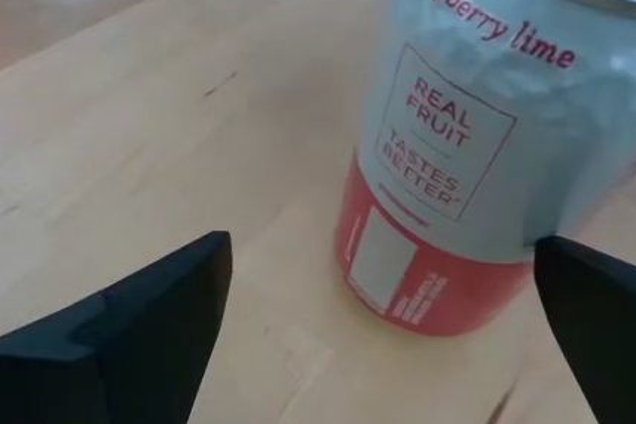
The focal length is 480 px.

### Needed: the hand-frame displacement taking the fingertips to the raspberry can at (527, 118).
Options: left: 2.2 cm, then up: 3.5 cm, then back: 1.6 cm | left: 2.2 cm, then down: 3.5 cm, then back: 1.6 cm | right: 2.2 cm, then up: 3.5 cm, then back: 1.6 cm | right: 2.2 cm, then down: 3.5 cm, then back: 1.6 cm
right: 2.2 cm, then up: 3.5 cm, then back: 1.6 cm

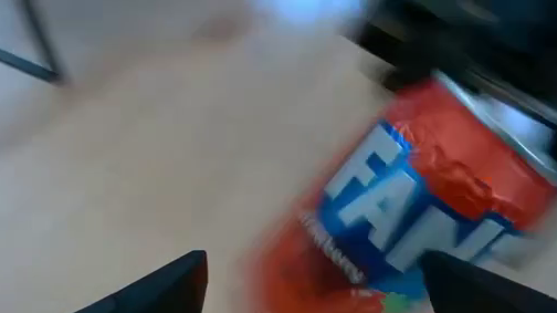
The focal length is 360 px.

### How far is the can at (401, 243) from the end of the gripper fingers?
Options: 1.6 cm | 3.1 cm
3.1 cm

